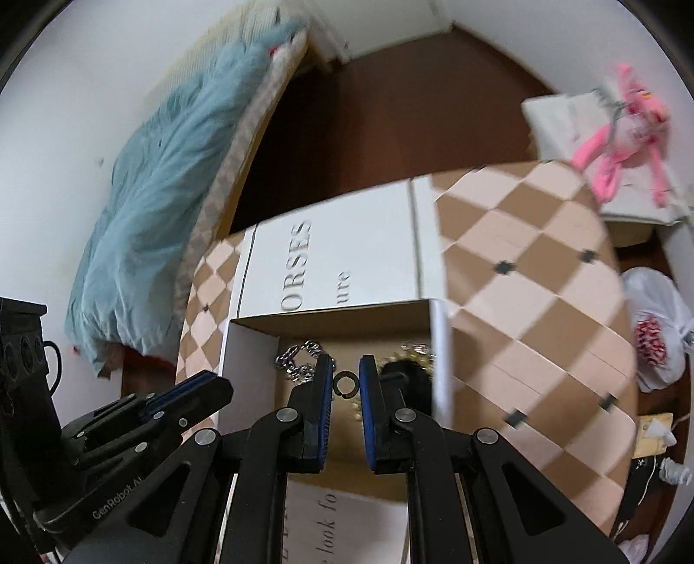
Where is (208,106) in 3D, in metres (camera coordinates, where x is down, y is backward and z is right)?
(-0.547, -0.557, -0.396)

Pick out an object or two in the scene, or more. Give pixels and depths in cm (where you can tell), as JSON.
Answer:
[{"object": "box", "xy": [247, 356], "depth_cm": 23.5}, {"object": "white bag", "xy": [655, 330]}, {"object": "small dark ring", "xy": [346, 385]}, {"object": "chain", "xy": [299, 360]}]

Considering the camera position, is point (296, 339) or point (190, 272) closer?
point (296, 339)

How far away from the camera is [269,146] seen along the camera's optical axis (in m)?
1.424

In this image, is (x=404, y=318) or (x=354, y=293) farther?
(x=354, y=293)

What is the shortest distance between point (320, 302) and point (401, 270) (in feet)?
0.285

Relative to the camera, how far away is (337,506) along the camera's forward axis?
0.188 meters

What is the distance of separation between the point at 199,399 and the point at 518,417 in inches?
8.42

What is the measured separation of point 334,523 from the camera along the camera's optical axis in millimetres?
181

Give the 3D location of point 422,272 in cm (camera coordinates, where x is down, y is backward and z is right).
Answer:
(-2.0, -23.0, 6.9)

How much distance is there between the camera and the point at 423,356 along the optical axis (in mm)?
201

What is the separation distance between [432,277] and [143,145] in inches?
80.37

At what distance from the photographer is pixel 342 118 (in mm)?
1188

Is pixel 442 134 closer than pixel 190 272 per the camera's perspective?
No

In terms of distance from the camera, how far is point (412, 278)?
23.3 cm

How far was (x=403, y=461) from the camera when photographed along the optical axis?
0.224ft

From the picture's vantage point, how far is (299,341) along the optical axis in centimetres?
26.3

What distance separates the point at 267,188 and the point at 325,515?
1.336 meters
